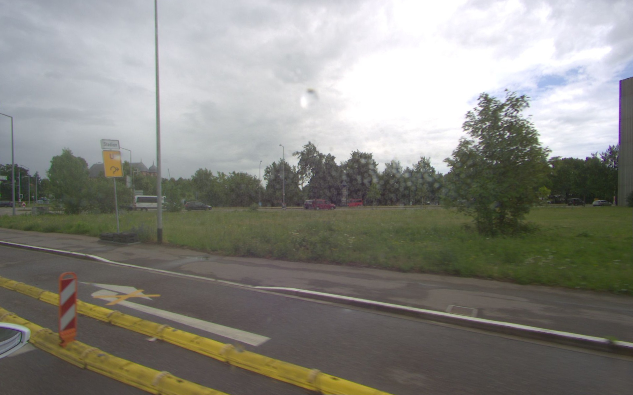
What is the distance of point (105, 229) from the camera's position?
1317cm

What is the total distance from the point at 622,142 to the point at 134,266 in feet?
273

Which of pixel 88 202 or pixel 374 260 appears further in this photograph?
pixel 88 202

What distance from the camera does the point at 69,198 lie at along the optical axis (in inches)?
1122

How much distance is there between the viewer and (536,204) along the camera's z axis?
1137 cm

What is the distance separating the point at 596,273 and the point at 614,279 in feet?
1.02

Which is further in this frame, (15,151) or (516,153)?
(15,151)

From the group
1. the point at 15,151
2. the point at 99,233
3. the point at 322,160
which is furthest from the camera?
the point at 322,160

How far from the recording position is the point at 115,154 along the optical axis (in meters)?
11.4

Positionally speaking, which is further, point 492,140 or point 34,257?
point 492,140

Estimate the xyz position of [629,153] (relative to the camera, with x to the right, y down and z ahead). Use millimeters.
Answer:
(58375, -8987, 60347)

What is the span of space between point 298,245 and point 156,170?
5.59 m

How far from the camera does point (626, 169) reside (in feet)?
200

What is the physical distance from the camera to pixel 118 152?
11.5m

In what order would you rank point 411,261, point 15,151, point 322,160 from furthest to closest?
point 322,160
point 15,151
point 411,261

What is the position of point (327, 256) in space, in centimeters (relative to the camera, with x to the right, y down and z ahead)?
(27, 124, 793)

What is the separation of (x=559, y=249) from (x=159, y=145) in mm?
12244

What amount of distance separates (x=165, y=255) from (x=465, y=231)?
35.6 ft

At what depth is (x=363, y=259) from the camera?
7.57 metres

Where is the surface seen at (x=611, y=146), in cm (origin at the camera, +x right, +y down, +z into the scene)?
(6576, -1219, 7218)

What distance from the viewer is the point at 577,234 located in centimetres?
1308

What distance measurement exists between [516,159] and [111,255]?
44.1 ft

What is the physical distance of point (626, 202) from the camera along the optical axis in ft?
200
